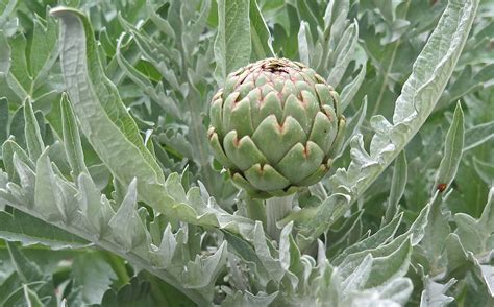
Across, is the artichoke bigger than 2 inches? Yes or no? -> yes
